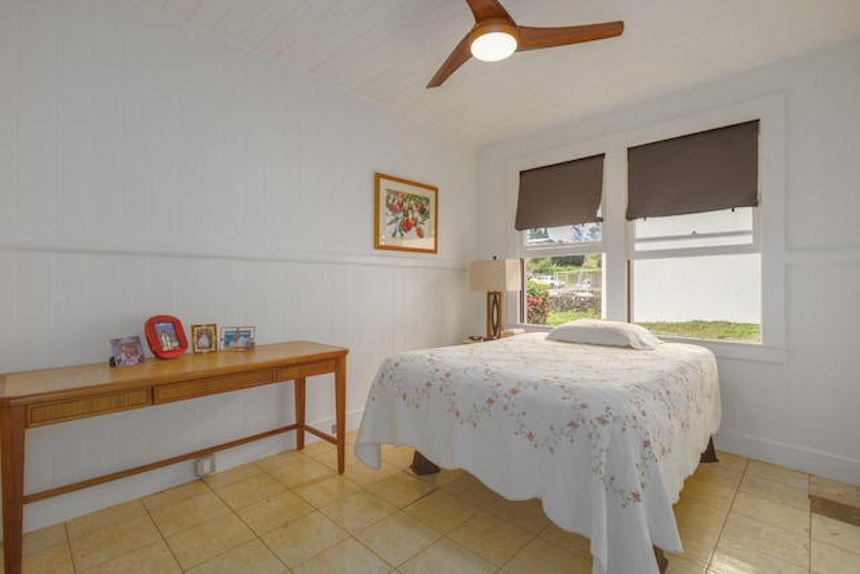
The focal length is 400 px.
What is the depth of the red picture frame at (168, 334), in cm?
213.5
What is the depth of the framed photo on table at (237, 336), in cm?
240.6
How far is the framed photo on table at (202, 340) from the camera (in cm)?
228.7
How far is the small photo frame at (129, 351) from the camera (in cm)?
194.9
